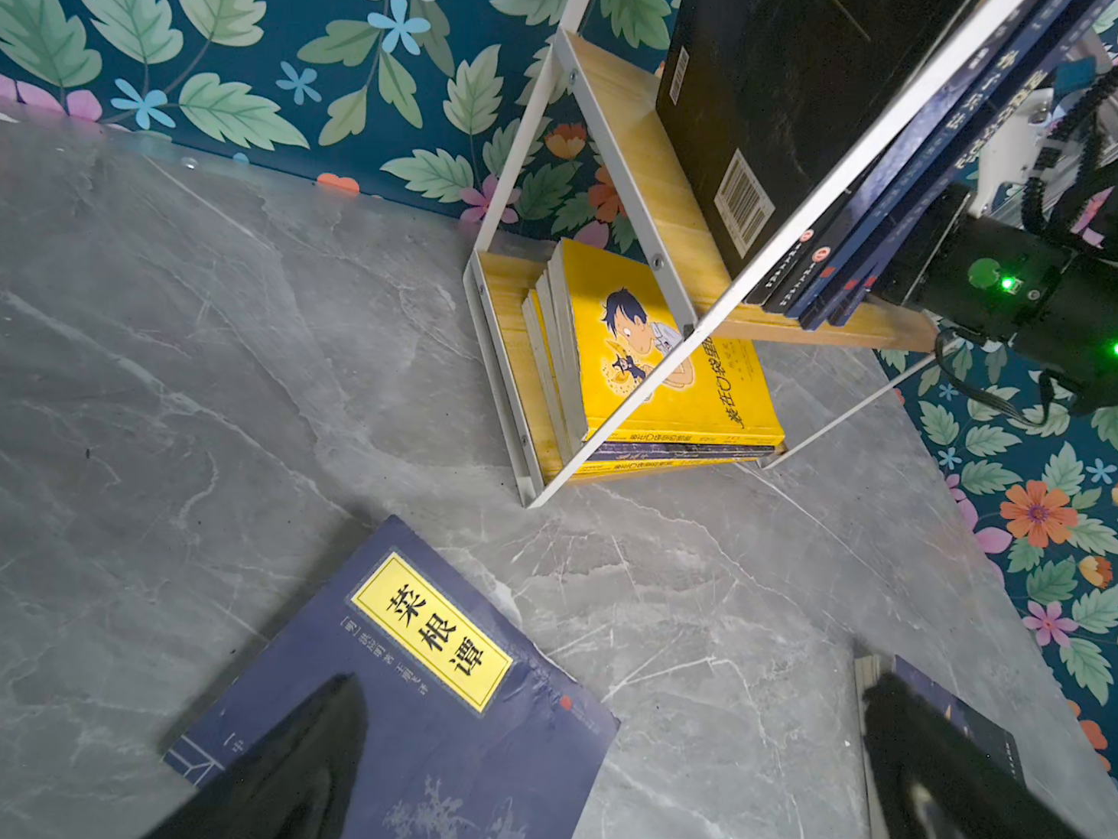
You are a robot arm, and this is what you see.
<question>Cropping steadily from the left border, which object starts losing pixels first: the black book at (804, 31) or the navy book at (488, 733)?
[A] the navy book [B] the black book</question>
<answer>A</answer>
<question>Scanning the picture right to left like Arabic text, which would you reach first, the yellow book at (615, 334) or the black book at (804, 31)?
[A] the black book [B] the yellow book</question>
<answer>A</answer>
